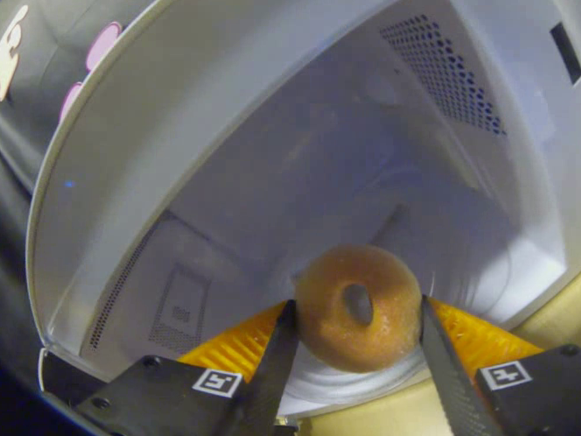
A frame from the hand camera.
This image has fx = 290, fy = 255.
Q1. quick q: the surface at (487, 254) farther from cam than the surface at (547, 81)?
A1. Yes

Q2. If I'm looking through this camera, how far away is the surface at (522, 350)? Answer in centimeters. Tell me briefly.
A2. The camera is 6.5 cm from the surface at (522, 350).

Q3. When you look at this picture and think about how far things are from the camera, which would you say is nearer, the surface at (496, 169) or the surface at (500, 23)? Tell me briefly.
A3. The surface at (500, 23), by the look of it.

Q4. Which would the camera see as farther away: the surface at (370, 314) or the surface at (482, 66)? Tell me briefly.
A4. The surface at (370, 314) is deeper.

